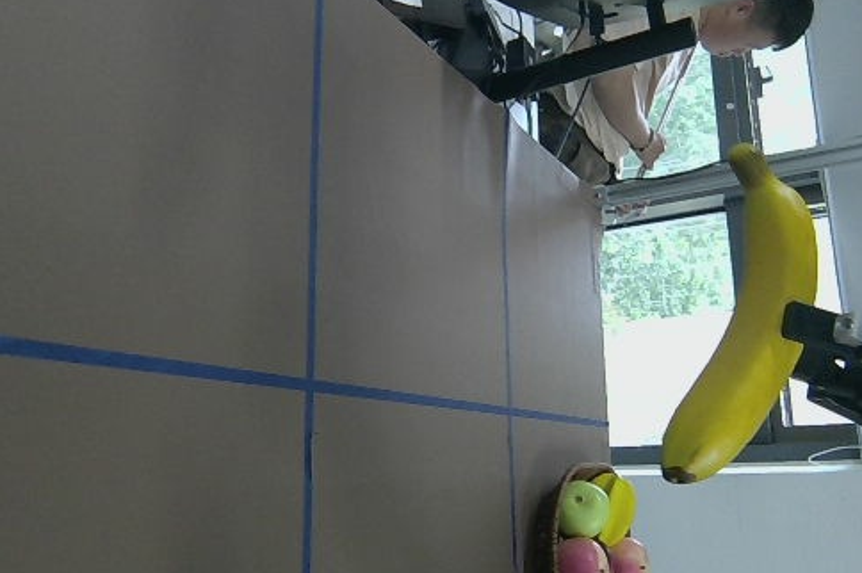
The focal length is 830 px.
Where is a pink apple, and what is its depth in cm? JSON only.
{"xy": [627, 554], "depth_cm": 110.3}
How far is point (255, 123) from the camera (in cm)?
64.5
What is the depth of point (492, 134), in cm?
105.5
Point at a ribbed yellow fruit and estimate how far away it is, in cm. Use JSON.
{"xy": [741, 379], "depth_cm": 48.3}
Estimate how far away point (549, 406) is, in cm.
112.7
